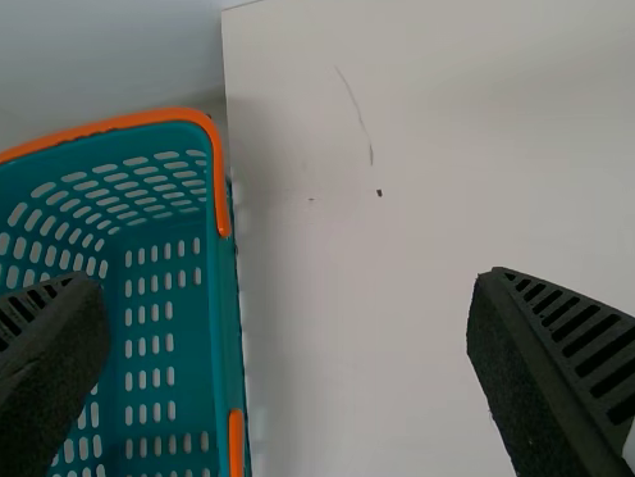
Operator: Distance of the basket at (x=228, y=364) from the lens? Answer in centimeters. Just the number.
Robot: 34.8
Operator: Please determine how far apart the basket at (x=228, y=364) and pixel (x=377, y=109) are. Answer in centimeters. Just the number.
Robot: 24.4
Operator: I want to know how far pixel (x=452, y=259) is from the camera. Answer in centimeters. Just the number.
Robot: 38.1
Operator: How far is pixel (x=604, y=262) from me, looking through this camera? Answer in centimeters. Just the number.
Robot: 35.5
Operator: Kindly provide the distance between pixel (x=191, y=450) and pixel (x=81, y=434). Answer in centimeters. Just the number.
Robot: 11.5
Operator: How far does the camera sit from pixel (x=377, y=109)? Answer in centimeters. Just the number.
Robot: 43.2
Operator: Checking: how far is pixel (x=444, y=31) from my camera right now? Answer in centimeters. Just the number.
Robot: 43.8
Operator: How far back from the lens is pixel (x=397, y=96)? Answer in centimeters. Just the number.
Robot: 43.1
